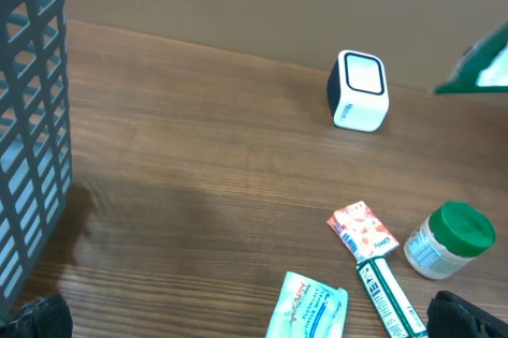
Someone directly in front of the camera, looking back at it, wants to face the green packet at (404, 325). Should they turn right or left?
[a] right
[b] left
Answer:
b
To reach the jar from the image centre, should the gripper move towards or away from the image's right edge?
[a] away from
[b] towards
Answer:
b
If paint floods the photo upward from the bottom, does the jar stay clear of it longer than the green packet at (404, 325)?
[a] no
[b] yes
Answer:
b
